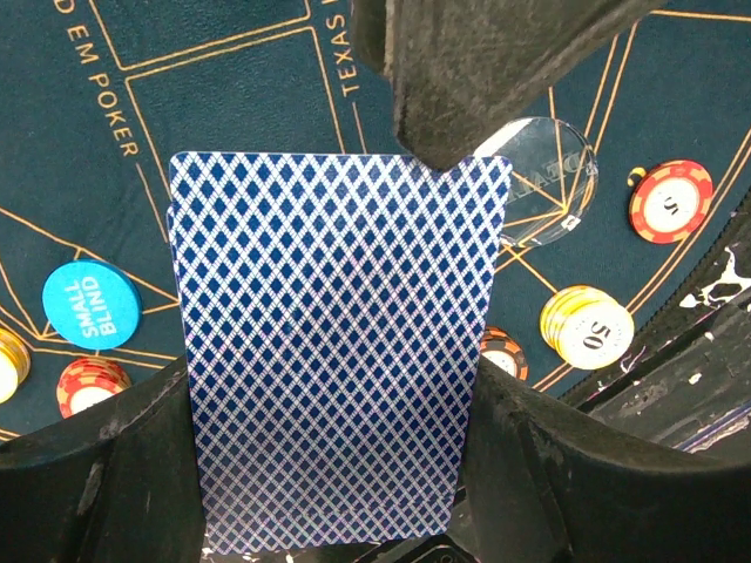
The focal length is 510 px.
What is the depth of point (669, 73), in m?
0.236
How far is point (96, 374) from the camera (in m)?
0.270
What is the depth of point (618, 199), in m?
0.258
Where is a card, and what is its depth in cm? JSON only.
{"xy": [336, 246], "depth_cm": 9.6}
